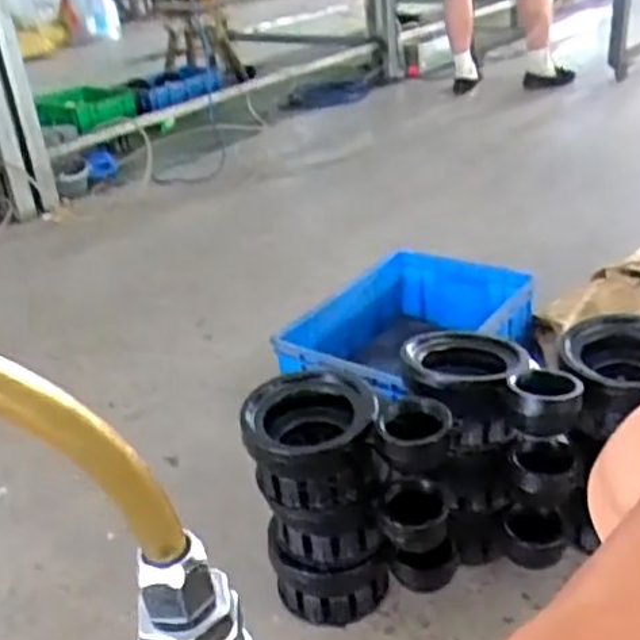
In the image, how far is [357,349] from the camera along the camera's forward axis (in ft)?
4.473

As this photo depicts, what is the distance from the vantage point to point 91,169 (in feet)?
7.348

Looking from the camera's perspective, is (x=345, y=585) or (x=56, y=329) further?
(x=56, y=329)

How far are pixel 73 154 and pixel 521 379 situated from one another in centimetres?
175.7

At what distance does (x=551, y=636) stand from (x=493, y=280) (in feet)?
3.509

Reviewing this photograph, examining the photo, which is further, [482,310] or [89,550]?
[482,310]

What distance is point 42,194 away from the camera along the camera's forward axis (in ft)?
6.750

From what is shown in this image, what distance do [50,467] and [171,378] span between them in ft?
0.861

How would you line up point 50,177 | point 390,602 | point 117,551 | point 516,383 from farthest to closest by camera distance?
point 50,177 → point 117,551 → point 390,602 → point 516,383

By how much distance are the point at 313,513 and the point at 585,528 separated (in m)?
0.390

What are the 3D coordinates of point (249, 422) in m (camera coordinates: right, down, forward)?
(-0.074, 0.109, 0.814)

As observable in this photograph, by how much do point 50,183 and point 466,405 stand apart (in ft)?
5.219

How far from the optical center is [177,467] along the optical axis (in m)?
1.155

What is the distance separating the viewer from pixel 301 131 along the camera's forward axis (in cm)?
250.4

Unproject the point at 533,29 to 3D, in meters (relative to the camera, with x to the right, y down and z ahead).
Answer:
(0.635, -0.864, 2.312)

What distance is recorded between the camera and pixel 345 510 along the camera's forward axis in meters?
0.813

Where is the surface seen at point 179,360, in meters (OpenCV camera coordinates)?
(-0.252, 0.073, 1.380)

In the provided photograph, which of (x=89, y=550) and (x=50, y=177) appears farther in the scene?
(x=50, y=177)

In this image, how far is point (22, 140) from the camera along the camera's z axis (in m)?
1.894

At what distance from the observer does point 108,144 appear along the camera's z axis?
91.41 inches

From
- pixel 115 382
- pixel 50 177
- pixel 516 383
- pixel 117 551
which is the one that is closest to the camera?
pixel 516 383

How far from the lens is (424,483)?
826mm

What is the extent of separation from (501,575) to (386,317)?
554 millimetres
